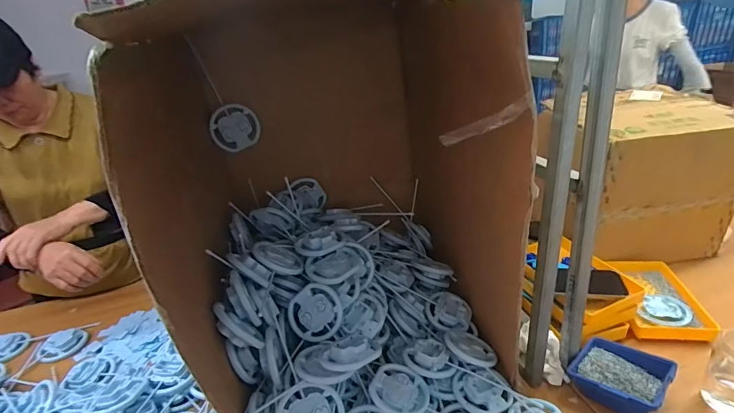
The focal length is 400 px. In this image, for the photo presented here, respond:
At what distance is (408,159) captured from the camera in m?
1.053

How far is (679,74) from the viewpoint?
1.621m

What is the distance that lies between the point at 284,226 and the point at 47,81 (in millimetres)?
879

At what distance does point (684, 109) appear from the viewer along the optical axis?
93.1 centimetres

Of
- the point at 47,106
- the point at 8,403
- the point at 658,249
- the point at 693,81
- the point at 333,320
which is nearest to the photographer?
the point at 333,320

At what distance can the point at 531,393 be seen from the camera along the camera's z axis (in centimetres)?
72.7

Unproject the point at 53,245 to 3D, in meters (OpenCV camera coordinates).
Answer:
(-0.692, 0.088, 0.916)

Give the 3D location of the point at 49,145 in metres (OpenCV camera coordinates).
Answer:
(-0.902, -0.172, 1.187)

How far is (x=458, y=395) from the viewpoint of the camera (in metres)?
0.711

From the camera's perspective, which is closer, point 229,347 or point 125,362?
point 229,347

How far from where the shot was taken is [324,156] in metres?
1.133

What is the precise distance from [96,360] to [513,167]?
1.048 metres

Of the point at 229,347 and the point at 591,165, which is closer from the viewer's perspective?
the point at 591,165

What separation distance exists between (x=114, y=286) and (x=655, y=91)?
171.3 cm

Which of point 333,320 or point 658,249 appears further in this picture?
point 658,249

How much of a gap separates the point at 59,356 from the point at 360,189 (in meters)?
0.895

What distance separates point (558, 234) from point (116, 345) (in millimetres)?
1070

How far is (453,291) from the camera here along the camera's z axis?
3.112 ft

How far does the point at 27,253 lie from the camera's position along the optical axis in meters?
0.979

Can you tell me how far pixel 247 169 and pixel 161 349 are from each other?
480 mm

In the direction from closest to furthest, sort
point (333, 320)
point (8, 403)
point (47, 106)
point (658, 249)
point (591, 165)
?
point (591, 165)
point (333, 320)
point (8, 403)
point (658, 249)
point (47, 106)

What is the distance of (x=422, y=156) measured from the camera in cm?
102.2

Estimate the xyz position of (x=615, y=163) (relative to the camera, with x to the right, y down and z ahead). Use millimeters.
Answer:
(539, -92, 863)
